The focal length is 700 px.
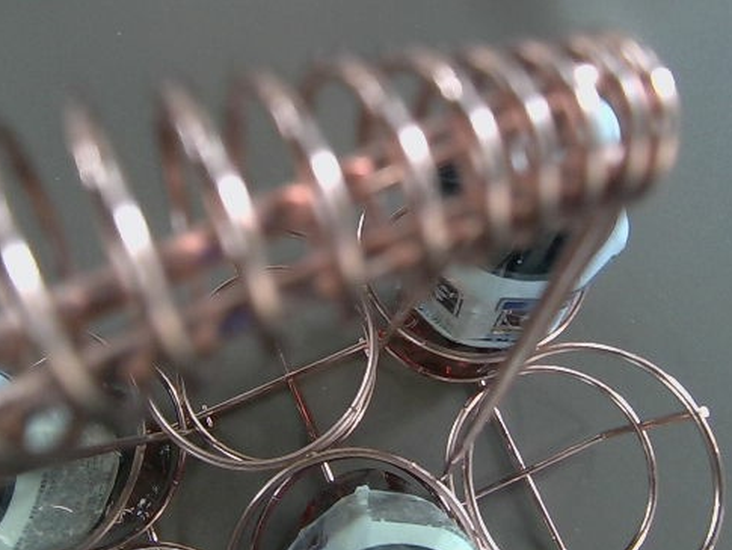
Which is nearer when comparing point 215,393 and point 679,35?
point 215,393

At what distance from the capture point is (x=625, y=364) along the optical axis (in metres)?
0.362

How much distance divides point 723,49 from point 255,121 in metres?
0.278

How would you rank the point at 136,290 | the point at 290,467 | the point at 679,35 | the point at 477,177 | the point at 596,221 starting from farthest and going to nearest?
the point at 679,35, the point at 290,467, the point at 596,221, the point at 477,177, the point at 136,290

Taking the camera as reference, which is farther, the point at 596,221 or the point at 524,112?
the point at 596,221

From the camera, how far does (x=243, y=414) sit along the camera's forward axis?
1.160 feet

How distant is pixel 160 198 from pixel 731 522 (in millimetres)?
332

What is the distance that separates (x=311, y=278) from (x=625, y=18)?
360 mm

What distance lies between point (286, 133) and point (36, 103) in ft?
0.481

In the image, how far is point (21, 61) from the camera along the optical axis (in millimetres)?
406

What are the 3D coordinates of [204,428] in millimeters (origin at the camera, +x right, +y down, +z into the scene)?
(-78, 74, 341)

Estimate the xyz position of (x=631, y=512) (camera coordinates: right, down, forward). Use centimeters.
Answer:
(12.7, 11.4, 34.4)

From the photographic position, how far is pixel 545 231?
18.4 centimetres

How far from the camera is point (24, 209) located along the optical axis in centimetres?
38.2

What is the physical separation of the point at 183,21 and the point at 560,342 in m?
0.285

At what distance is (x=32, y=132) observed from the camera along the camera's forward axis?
0.394m

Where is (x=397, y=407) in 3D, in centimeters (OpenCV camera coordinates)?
(1.6, 6.6, 35.7)

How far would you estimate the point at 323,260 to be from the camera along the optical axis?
5.01 inches

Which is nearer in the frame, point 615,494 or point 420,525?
point 420,525

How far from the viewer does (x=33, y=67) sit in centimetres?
40.5

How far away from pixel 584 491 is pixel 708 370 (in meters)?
0.090

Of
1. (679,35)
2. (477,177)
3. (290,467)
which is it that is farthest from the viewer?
(679,35)

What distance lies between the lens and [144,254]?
13.0 centimetres
